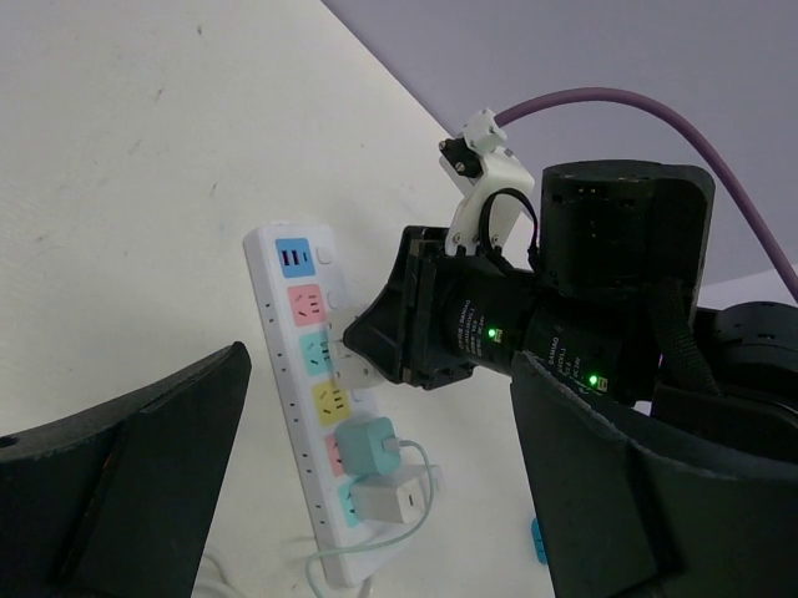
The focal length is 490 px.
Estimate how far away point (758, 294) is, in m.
0.819
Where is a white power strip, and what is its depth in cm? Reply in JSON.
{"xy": [294, 270], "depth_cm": 41.3}
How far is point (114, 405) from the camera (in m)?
0.096
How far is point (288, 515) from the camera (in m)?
0.386
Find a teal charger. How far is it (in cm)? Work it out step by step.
Position in the image: (364, 455)
Edges: (361, 422), (374, 474)
Span in pixels = √((374 − 361)² + (474 − 422)²) = 54 px
Actual span ≈ 4.0 cm
Depth = focal length × actual span / span in pixels = 490 × 4.0 / 54 = 36.3 cm
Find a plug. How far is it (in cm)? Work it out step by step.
Position in the image: (392, 498)
Edges: (350, 493), (428, 493)
Span in pixels = 428 − 350 = 78 px
Actual span ≈ 6.3 cm
Depth = focal length × actual span / span in pixels = 490 × 6.3 / 78 = 39.6 cm
